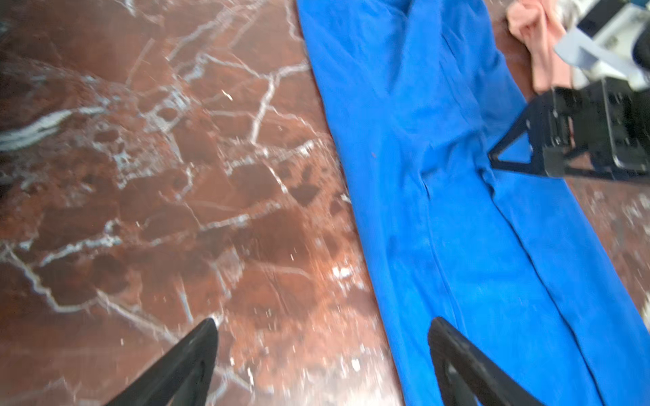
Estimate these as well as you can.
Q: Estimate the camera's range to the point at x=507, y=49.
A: 32.5 centimeters
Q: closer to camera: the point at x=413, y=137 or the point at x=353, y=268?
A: the point at x=353, y=268
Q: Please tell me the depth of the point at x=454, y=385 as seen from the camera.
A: 8.0 centimeters
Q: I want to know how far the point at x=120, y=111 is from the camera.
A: 21.7 centimeters
